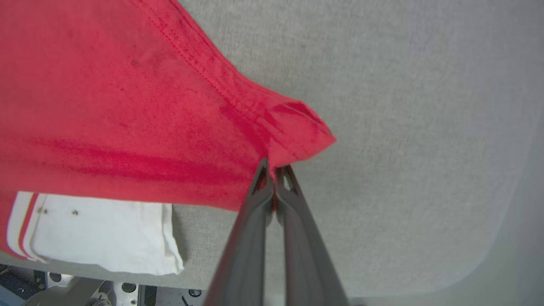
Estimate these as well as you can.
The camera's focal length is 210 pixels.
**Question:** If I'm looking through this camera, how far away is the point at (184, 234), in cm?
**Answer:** 17.1 centimeters

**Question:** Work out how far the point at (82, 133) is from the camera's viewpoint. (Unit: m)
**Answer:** 0.145 meters

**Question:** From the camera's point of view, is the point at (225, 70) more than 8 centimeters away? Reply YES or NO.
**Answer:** YES

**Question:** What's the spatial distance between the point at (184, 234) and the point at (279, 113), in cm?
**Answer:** 12.4 centimeters

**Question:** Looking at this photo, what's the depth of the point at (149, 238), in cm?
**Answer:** 15.8 centimeters

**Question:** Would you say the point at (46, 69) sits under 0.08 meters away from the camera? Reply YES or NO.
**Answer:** NO

